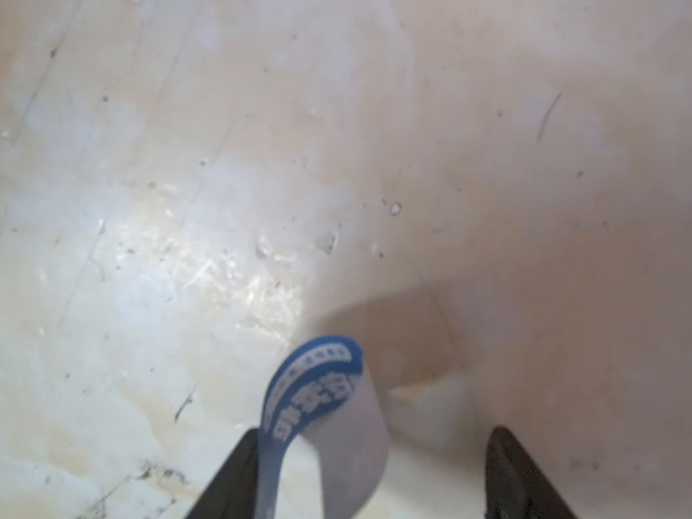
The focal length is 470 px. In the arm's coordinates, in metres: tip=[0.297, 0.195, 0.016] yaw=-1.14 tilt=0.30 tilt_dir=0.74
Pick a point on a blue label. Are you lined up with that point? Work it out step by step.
Blue label: pixel (320, 413)
Going straight down, the gripper lands at: (374, 458)
Gap right in the image ~ -0.009 m
Gap up in the image ~ 0.011 m
Image right, in the arm's axes = (cos(yaw), sin(yaw)) = (cos(-1.14), sin(-1.14)) = (0.418, -0.909)
Image up, in the arm's axes = (-sin(yaw), cos(yaw)) = (0.909, 0.418)
Move = gap right * image right + gap up * image up = -0.009 * (0.418, -0.909) + 0.011 * (0.909, 0.418) = (0.006, 0.013) m
Target = tip + move = (0.297, 0.195) + (0.006, 0.013) = (0.303, 0.208) m
Distance to move = sqrt(0.006**2 + 0.013**2) = 0.014 m
Lined up (within 0.02 m)? 0.014 < 0.02, so yes
